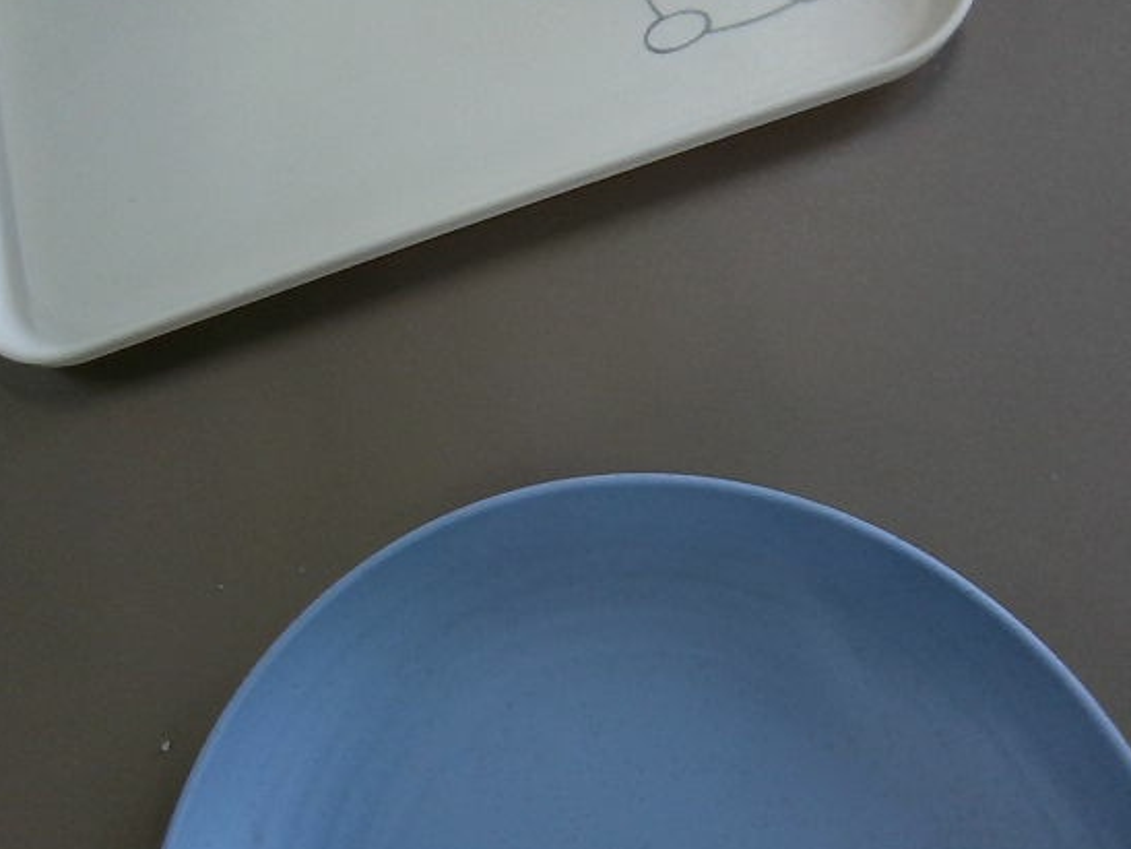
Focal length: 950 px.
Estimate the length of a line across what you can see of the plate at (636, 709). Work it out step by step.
True size ≈ 18.9 cm
Opposite edges: (221, 718), (1107, 718)
Size in pixels = 1107 − 221 = 886 px
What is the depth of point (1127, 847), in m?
0.192
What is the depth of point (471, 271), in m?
0.271
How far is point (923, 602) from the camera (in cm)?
20.8
